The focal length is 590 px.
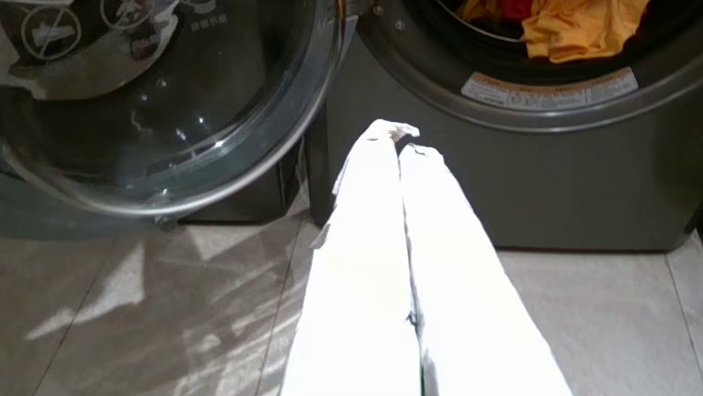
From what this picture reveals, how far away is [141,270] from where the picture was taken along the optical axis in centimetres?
104.4

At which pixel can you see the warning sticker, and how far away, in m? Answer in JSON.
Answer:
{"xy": [548, 92], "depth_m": 0.857}

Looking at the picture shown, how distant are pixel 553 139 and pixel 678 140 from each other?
180mm

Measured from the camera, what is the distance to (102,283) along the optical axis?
1026 mm

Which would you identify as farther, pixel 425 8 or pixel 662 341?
pixel 662 341

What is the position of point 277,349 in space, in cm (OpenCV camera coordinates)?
(-11.8, 23.9, 94.4)

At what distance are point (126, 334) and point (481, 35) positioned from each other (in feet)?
2.427

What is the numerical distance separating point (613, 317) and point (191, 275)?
72.0cm

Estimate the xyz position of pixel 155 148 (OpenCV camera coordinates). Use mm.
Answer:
(-195, -50, 582)

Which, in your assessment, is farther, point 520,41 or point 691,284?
point 691,284

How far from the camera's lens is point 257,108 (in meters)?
0.607

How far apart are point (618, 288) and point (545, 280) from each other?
12.3cm

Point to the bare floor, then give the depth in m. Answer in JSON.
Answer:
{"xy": [34, 325], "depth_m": 0.971}

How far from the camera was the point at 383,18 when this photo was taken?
0.794m

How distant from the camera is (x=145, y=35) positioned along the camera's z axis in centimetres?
56.1

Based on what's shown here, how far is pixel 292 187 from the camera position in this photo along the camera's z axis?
1.102 m

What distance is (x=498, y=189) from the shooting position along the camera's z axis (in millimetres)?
963

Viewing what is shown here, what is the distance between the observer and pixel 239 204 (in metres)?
1.075

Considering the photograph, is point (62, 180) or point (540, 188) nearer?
point (62, 180)
